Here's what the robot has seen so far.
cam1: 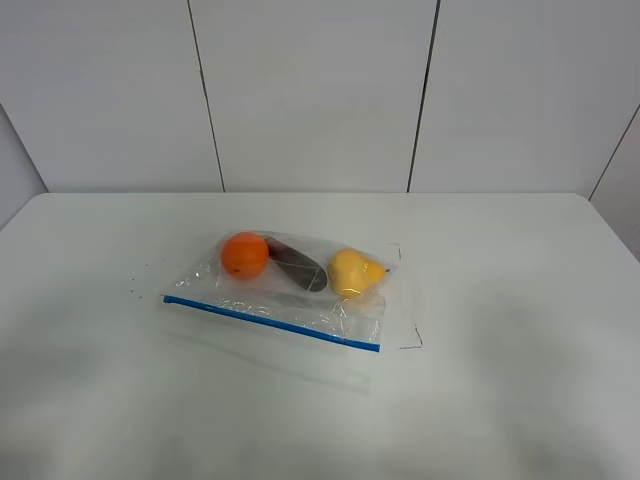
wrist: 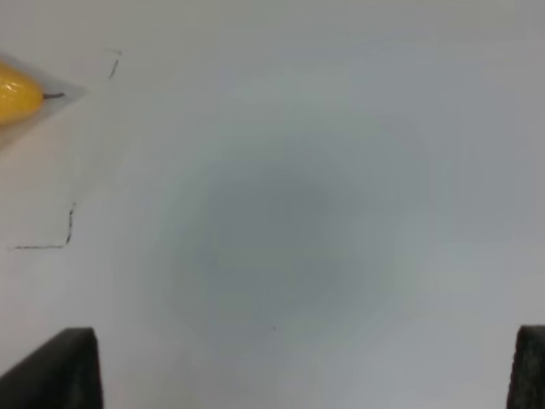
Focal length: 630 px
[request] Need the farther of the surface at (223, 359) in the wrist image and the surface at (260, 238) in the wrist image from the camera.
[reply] surface at (260, 238) in the wrist image
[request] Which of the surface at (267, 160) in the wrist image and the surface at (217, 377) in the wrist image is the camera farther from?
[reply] surface at (267, 160) in the wrist image
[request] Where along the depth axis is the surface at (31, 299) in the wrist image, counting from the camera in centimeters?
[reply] 42.6
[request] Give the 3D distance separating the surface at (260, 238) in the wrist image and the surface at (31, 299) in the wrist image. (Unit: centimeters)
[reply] 16.1
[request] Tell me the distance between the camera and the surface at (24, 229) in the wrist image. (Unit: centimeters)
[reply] 46.3
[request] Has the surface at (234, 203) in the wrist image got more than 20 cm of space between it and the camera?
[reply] yep
